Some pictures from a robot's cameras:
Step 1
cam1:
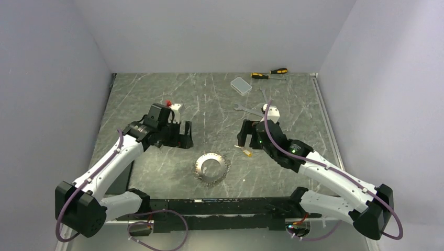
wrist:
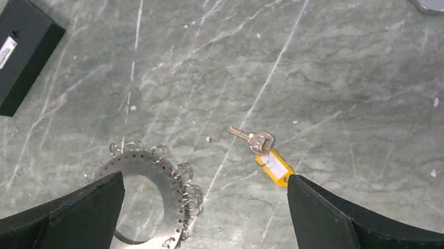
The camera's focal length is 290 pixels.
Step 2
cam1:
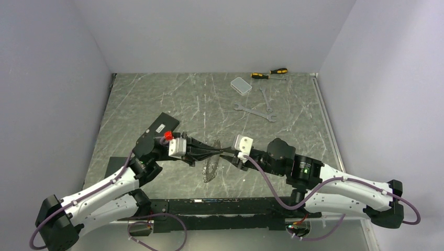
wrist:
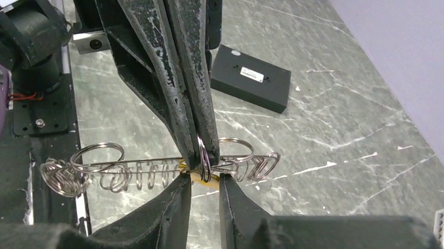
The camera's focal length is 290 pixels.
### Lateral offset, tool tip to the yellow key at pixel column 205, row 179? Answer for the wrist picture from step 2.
right: 1 millimetre

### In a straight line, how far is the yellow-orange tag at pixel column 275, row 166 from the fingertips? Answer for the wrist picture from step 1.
approx. 168 millimetres

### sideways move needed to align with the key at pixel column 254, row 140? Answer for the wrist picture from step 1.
right: 47 millimetres

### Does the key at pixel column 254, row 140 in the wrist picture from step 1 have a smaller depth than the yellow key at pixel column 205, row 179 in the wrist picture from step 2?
no

